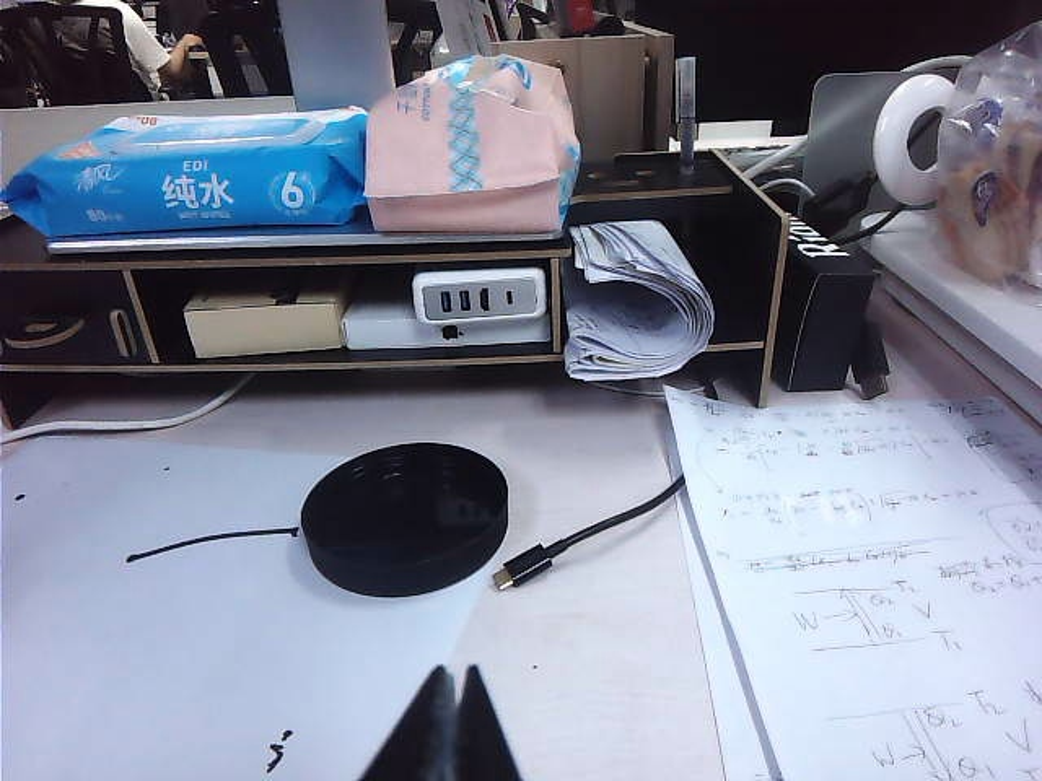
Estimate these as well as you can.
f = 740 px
Looking at the image, the flat black round lid is positioned relative to the blue wipes pack in this vertical direction: down.
For the flat black round lid to get to the blue wipes pack, it must be dragged across the image to the left.
